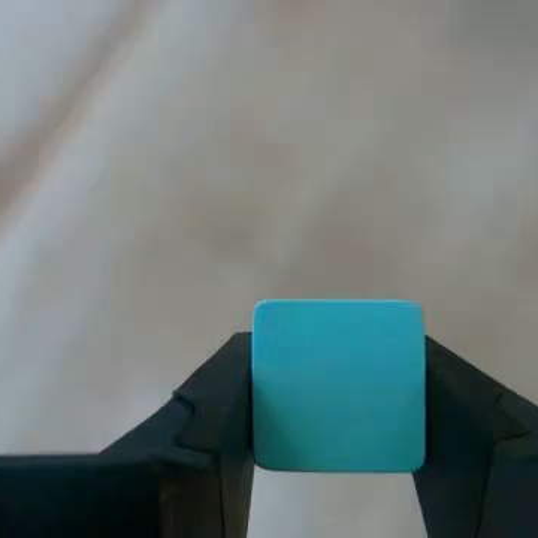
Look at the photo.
width of the teal block near (339,393) - 30 millimeters
depth to the teal block near (339,393) - 82 millimeters
